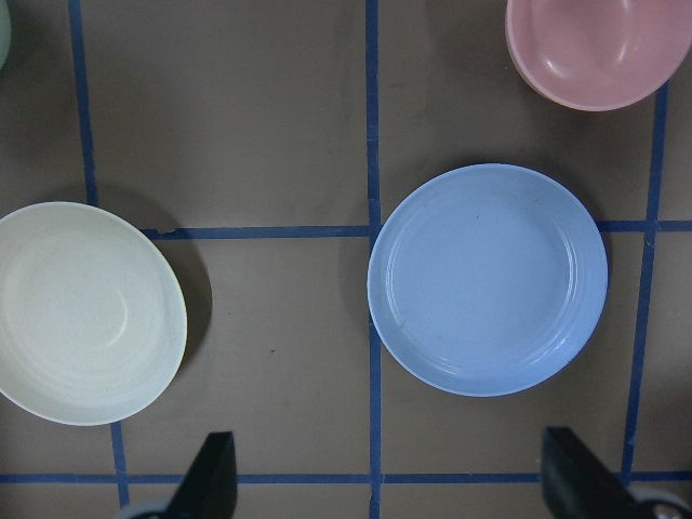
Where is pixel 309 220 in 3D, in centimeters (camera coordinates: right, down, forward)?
(-3.8, -3.2, 44.1)

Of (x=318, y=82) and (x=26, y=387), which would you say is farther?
(x=26, y=387)

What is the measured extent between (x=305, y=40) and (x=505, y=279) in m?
0.267

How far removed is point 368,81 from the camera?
0.419m

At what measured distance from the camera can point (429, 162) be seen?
1.412 ft

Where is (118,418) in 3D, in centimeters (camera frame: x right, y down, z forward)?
(-21.2, 14.8, 45.2)

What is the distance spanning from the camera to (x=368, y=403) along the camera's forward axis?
47.1 cm

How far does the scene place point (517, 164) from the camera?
1.408ft

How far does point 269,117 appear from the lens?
1.396ft

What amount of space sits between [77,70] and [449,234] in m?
0.347

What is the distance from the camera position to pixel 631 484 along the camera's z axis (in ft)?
1.578

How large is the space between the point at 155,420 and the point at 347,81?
35.9 cm

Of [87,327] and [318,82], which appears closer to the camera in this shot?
[318,82]

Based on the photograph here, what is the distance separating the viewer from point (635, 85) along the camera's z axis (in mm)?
374

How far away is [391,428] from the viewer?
1.558ft

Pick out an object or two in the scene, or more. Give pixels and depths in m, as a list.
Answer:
- blue plate [487,279]: 0.445 m
- white plate [81,314]: 0.453 m

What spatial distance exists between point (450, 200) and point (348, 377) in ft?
0.615
